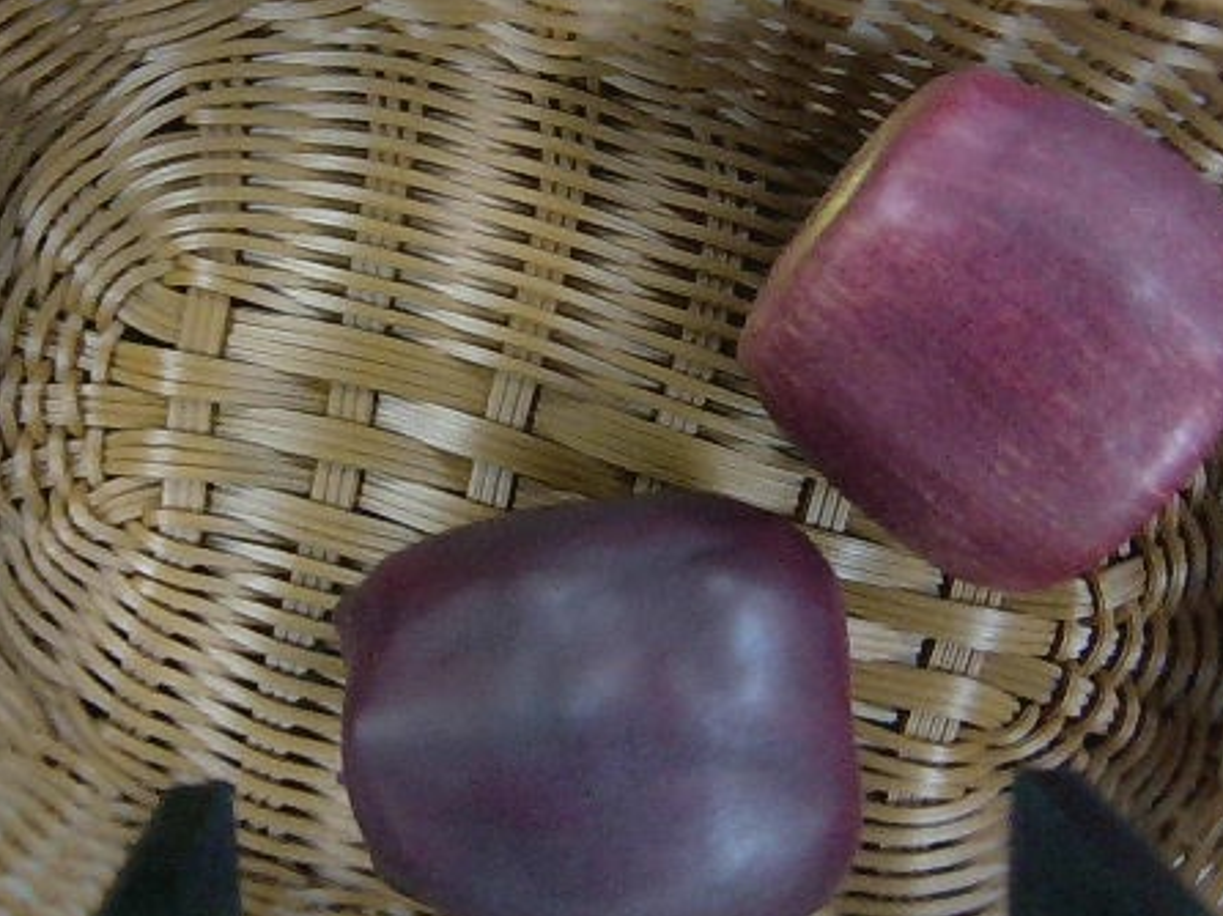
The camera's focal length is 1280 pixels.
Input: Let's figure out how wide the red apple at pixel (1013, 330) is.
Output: 6.4 cm
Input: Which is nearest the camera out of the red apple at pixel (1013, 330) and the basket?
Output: the red apple
